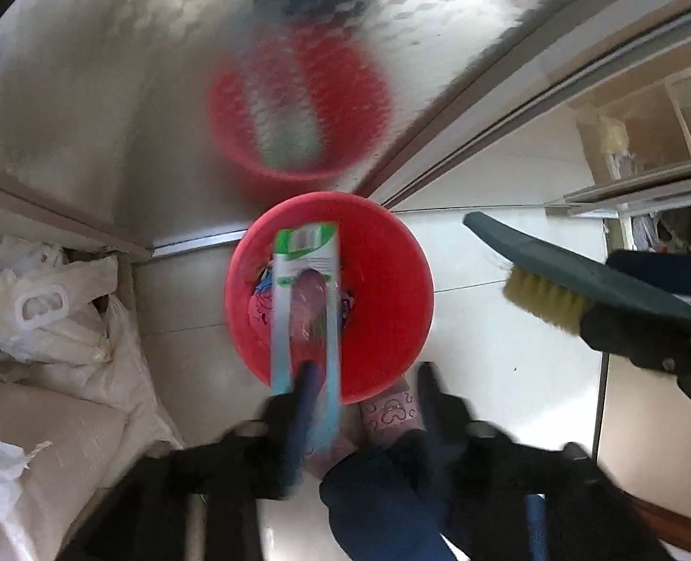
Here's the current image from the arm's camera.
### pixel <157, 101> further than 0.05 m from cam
Yes.

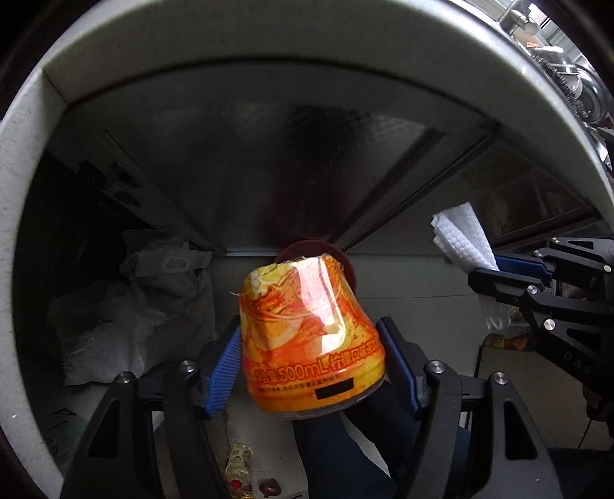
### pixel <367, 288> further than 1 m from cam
No.

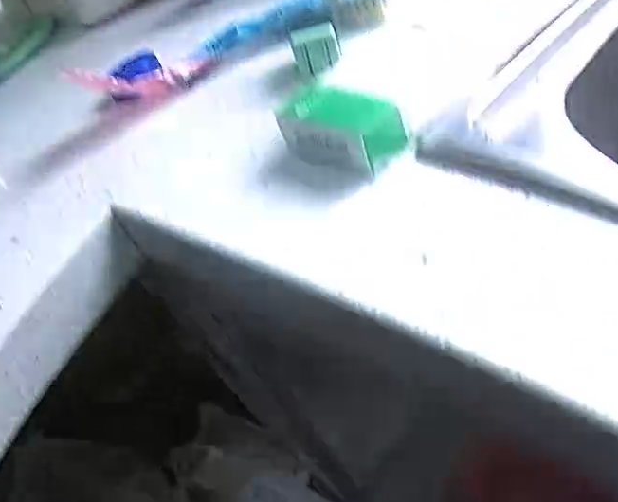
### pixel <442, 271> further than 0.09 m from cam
Yes.

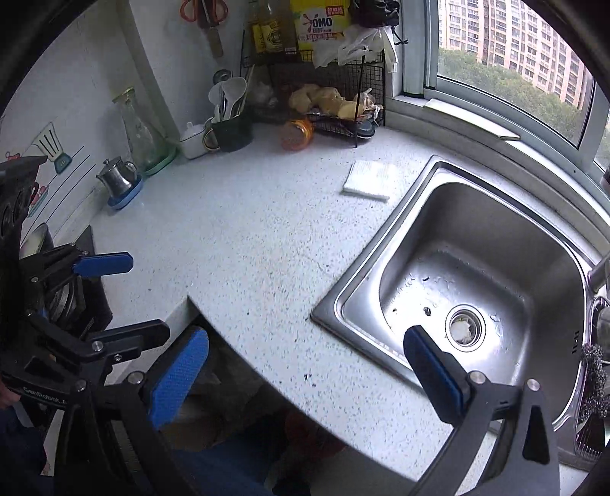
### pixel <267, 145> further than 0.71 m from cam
No.

